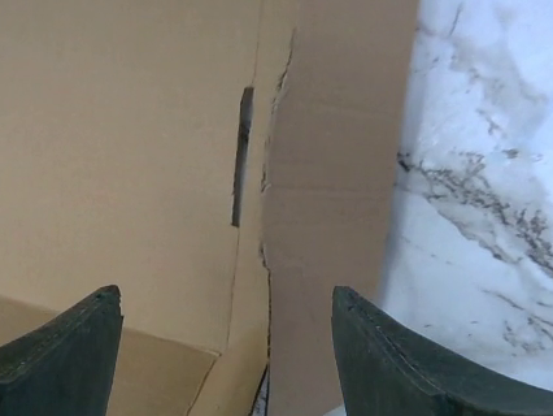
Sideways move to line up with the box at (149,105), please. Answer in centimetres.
Left 3.7 cm.

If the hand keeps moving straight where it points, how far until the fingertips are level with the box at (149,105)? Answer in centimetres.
11.3 cm.

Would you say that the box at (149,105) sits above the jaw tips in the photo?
Yes.

